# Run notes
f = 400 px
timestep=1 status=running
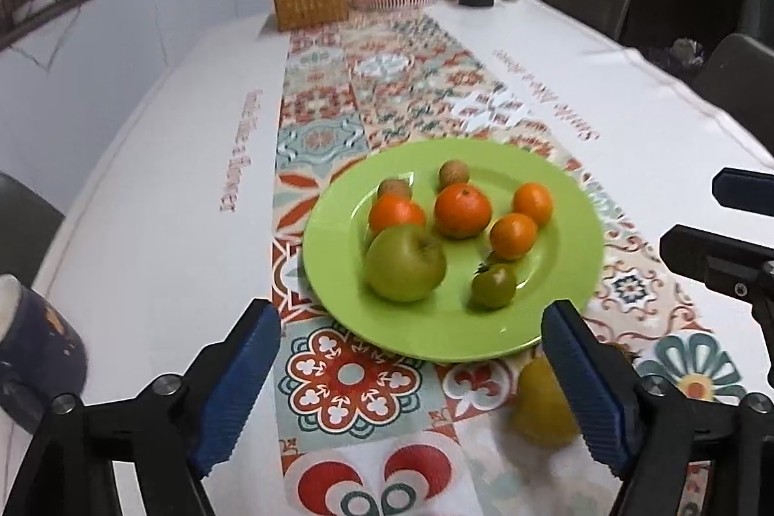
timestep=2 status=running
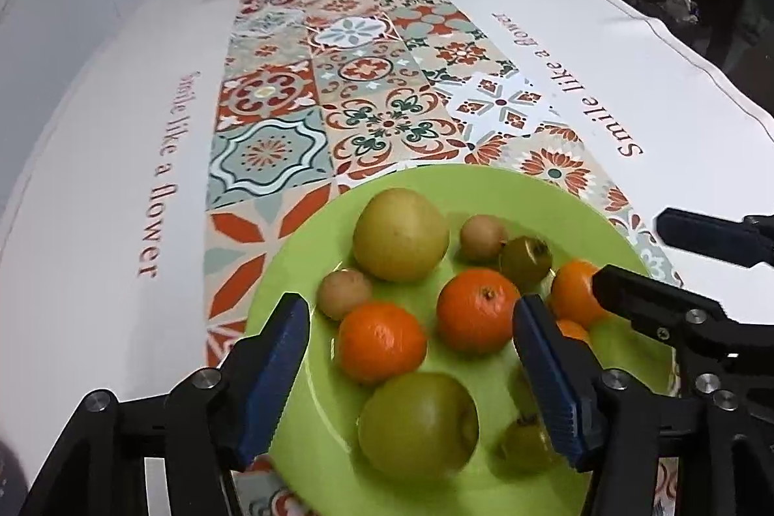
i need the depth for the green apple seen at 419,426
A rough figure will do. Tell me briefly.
Looks like 13 cm.
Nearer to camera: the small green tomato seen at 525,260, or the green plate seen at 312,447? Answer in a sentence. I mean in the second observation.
The green plate is closest.
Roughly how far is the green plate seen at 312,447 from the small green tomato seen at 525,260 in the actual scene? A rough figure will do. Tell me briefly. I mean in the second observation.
About 13 cm.
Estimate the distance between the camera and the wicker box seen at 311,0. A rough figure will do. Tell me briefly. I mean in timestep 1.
75 cm, roughly.
